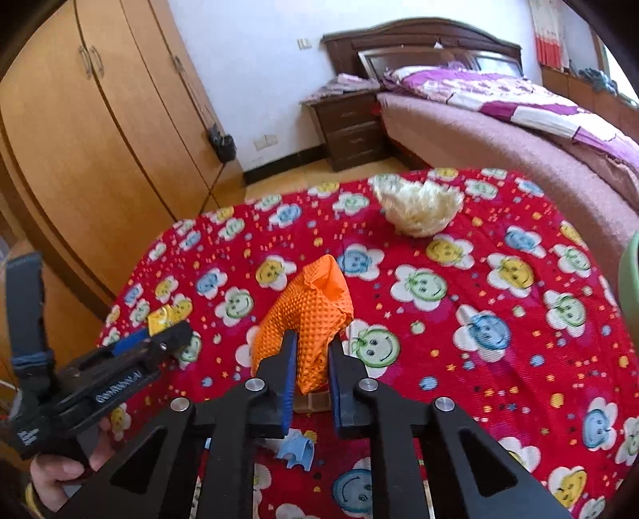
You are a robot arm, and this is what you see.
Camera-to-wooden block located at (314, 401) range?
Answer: 4.8 inches
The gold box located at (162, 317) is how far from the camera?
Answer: 7.4 inches
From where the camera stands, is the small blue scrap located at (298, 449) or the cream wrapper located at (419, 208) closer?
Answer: The small blue scrap
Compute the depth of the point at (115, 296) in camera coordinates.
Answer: 16.1 inches
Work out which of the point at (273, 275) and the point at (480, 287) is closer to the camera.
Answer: The point at (480, 287)
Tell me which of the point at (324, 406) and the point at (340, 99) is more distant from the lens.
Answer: The point at (340, 99)
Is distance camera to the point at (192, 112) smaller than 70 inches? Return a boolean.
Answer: True
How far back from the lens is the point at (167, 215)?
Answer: 26.9 inches
